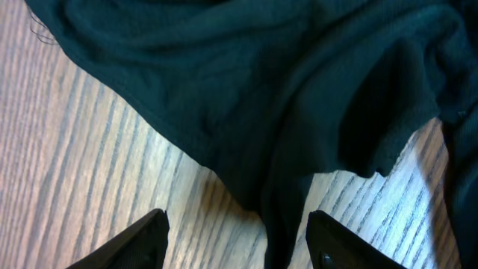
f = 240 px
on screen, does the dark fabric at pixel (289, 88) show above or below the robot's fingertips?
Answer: The dark fabric at pixel (289, 88) appears above the robot's fingertips in the shot.
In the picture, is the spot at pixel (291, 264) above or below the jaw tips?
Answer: In the picture, the spot at pixel (291, 264) is below the jaw tips.
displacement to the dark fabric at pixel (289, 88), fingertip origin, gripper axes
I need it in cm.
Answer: Travel 2.5 cm right, 4.2 cm up and 4.5 cm forward.
